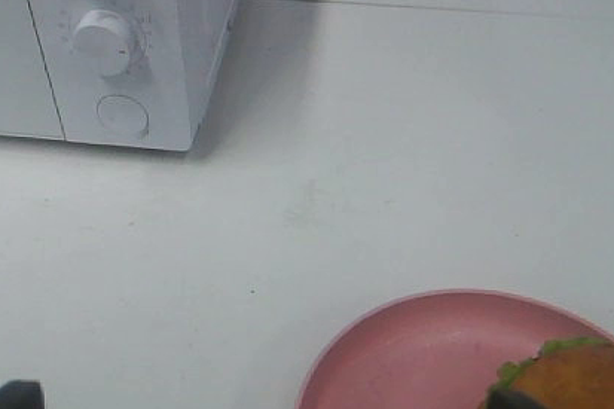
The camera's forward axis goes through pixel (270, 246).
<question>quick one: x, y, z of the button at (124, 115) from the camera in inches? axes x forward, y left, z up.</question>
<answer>(20.1, 4.0, 3.5)</answer>
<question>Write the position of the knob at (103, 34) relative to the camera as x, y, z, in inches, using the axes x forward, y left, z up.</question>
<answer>(17.7, 4.0, 5.0)</answer>
